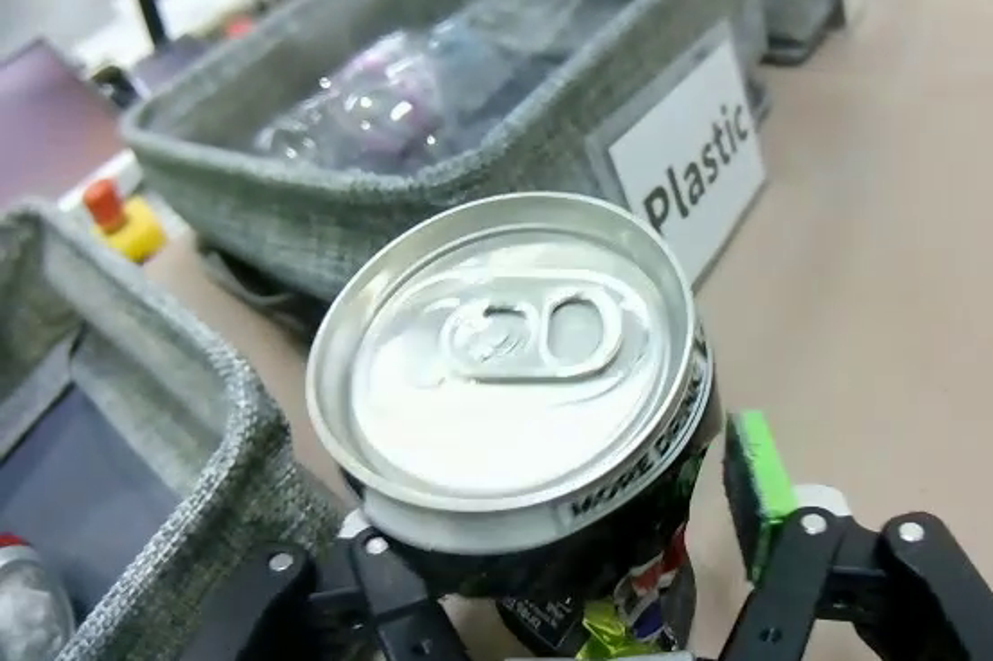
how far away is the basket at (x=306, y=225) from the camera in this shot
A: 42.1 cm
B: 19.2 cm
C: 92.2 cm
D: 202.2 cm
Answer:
B: 19.2 cm
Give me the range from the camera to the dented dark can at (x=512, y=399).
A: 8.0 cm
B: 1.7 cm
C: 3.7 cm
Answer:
A: 8.0 cm
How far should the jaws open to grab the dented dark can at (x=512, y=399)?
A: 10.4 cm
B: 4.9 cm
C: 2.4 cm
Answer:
B: 4.9 cm
